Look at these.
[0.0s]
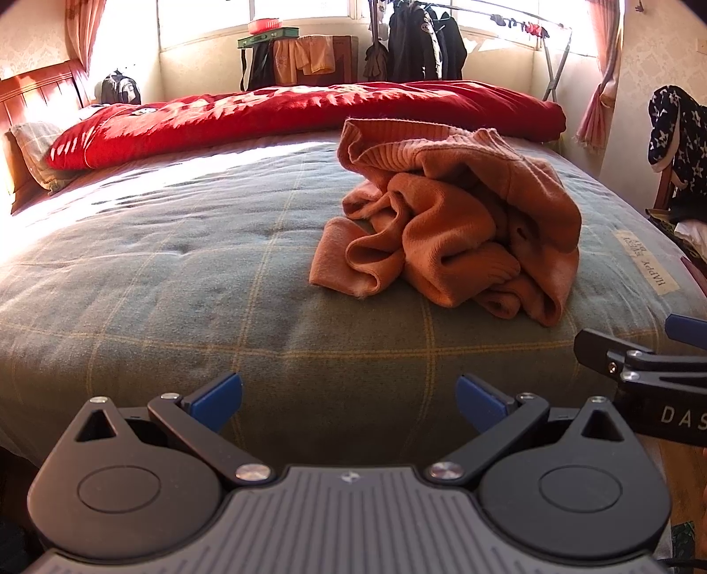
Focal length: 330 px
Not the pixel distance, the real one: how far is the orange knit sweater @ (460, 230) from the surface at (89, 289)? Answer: About 42.0 cm.
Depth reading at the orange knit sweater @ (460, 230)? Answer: About 25.2 cm.
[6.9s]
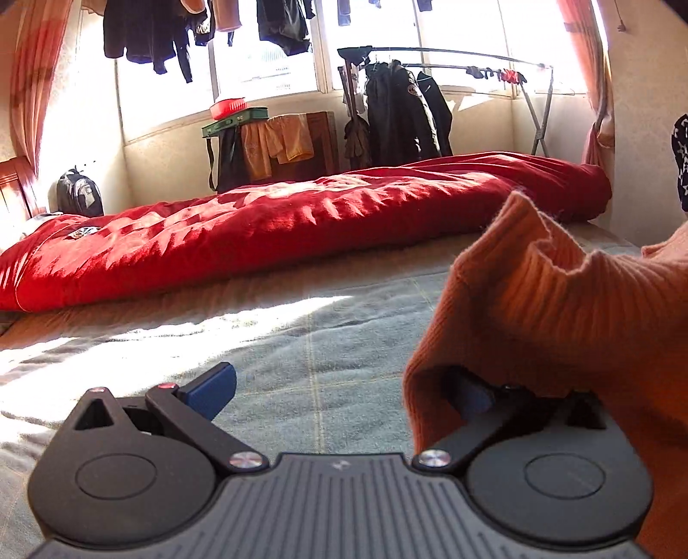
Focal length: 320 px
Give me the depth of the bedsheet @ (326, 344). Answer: About 35.7 cm.
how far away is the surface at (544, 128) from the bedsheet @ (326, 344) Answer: About 234.5 cm.
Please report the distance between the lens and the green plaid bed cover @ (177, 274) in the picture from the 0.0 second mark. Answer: About 33.3 cm.
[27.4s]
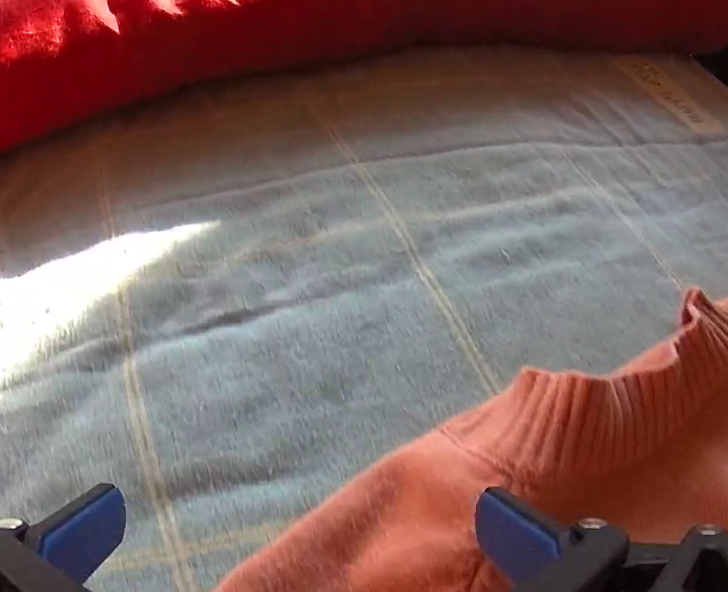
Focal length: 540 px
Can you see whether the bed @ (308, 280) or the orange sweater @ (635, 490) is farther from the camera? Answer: The bed.
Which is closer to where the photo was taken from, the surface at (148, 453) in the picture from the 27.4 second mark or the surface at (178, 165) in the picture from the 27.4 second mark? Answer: The surface at (148, 453) in the picture from the 27.4 second mark.
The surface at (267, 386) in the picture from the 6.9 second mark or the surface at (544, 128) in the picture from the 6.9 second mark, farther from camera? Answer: The surface at (544, 128) in the picture from the 6.9 second mark.
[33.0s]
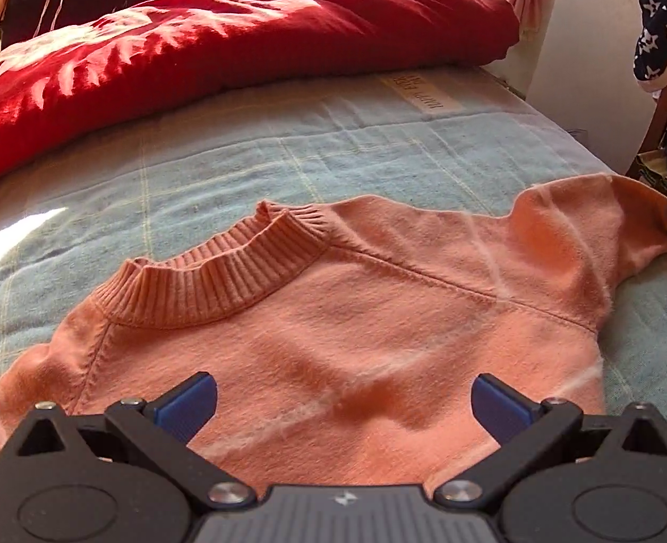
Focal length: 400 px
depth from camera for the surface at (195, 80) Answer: About 46.4 cm.
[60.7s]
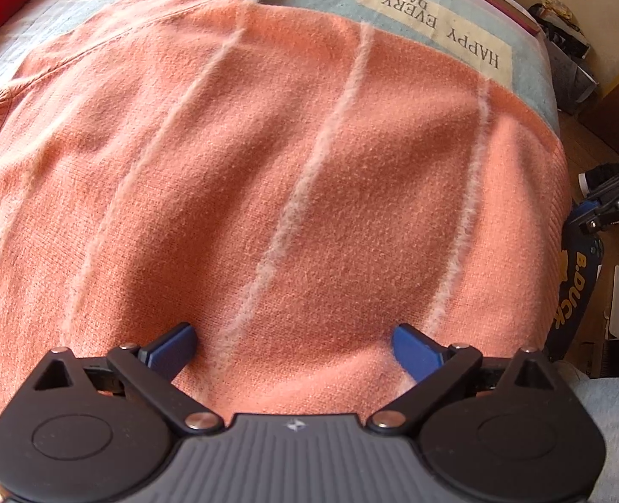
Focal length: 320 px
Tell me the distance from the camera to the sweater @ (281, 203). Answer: About 14.7 cm.
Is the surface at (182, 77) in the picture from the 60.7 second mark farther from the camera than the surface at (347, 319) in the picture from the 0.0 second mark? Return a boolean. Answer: False
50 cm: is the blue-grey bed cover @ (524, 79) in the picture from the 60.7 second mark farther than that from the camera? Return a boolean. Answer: False
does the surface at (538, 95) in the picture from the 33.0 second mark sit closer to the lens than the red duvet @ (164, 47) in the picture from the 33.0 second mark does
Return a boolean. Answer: False
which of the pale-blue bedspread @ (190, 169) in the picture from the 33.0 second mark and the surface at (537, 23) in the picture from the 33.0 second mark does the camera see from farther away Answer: The surface at (537, 23) in the picture from the 33.0 second mark.
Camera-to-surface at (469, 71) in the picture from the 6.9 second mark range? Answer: About 177.9 cm.
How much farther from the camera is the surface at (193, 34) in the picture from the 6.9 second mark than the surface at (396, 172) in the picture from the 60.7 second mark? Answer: 129.4 cm.
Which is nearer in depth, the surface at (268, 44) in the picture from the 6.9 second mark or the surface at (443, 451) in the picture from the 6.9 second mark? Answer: The surface at (443, 451) in the picture from the 6.9 second mark.
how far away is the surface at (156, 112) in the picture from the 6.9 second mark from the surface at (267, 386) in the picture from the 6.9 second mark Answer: About 243.9 cm.
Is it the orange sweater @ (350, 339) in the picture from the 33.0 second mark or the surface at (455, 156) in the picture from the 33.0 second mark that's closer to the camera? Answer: The orange sweater @ (350, 339) in the picture from the 33.0 second mark.
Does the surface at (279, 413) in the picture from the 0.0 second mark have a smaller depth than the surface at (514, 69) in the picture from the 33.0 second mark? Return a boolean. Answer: True
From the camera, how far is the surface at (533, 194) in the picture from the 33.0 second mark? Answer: About 32.6 cm.
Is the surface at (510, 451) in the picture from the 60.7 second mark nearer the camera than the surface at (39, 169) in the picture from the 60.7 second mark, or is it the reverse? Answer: The surface at (510, 451) in the picture from the 60.7 second mark.
